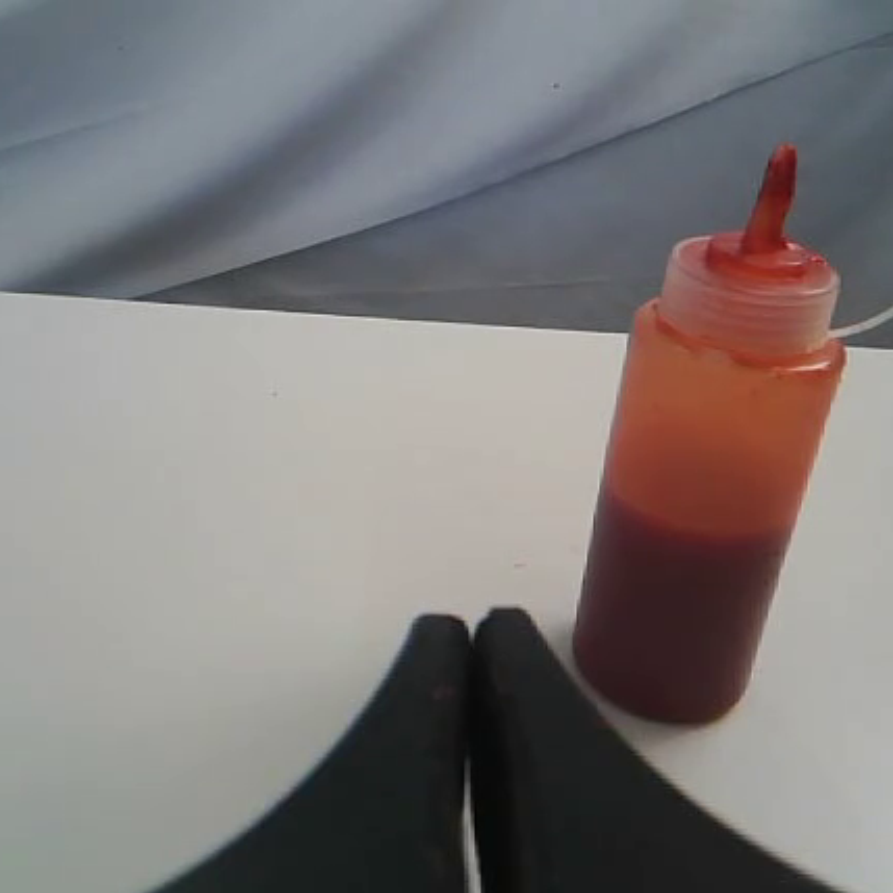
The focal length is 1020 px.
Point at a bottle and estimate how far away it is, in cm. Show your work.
Location: (735, 354)
Edge pixels: (635, 321), (826, 413)
Size in the image = sqrt((826 - 635)^2 + (413 - 321)^2) = 212 px
Actual size: about 6.7 cm
Depth = focal length * actual size / size in the image = 1020 * 6.7 / 212 = 32.2 cm
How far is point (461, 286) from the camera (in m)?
1.162
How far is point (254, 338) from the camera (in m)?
0.655
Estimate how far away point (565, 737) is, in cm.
9.2
